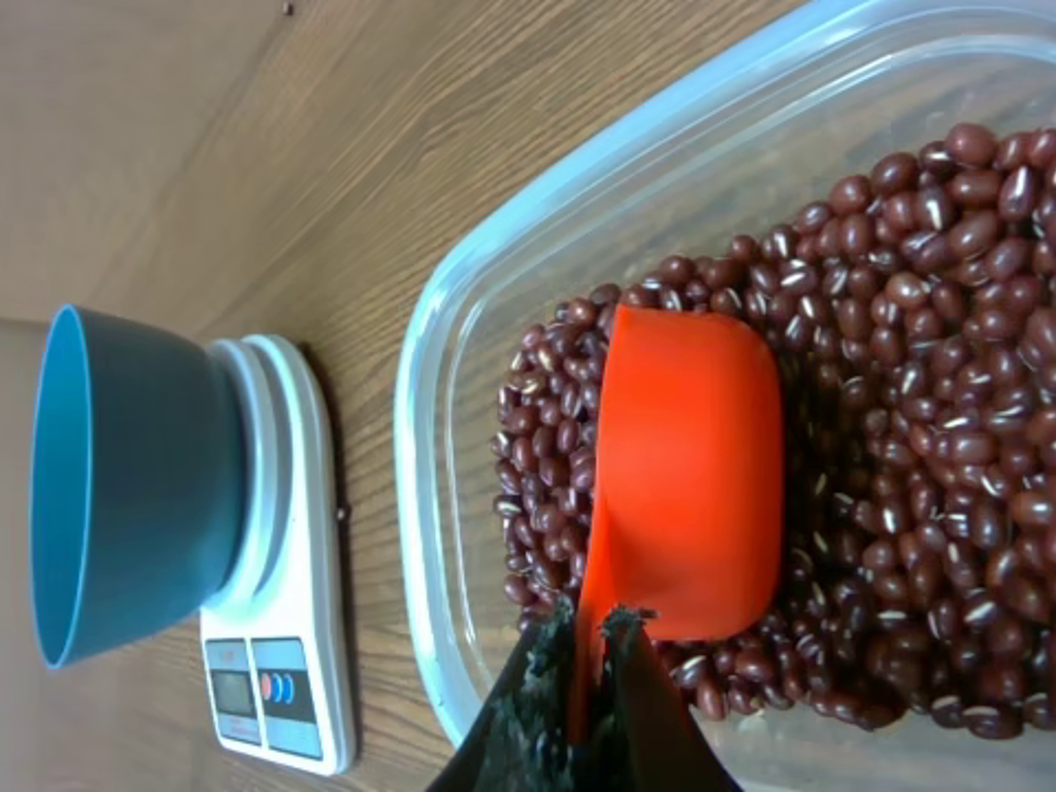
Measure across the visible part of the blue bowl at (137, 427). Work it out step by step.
Real size ≈ 14.1 cm
Opposite edges: (137, 324), (137, 639)
Size in pixels = 639 - 324 = 315 px
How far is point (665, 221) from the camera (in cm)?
13.8
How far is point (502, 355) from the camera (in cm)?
17.3
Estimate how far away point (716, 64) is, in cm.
11.0
